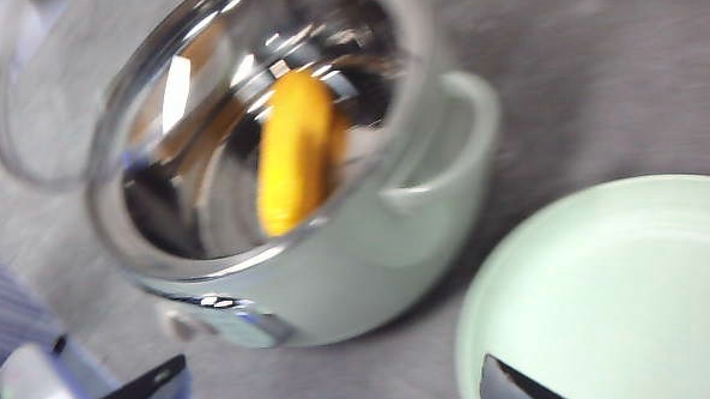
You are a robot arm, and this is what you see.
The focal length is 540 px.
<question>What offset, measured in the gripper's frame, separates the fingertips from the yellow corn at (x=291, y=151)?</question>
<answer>left: 2.9 cm, up: 1.4 cm and forward: 23.9 cm</answer>
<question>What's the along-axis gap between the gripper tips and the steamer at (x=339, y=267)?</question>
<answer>about 14.0 cm</answer>
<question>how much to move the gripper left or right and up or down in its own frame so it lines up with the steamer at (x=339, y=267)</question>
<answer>right: 0.2 cm and down: 2.8 cm</answer>
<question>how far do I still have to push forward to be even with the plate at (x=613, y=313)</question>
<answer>about 15.5 cm</answer>
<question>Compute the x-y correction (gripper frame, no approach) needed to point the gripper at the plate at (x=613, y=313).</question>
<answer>right: 15.4 cm and down: 6.1 cm</answer>
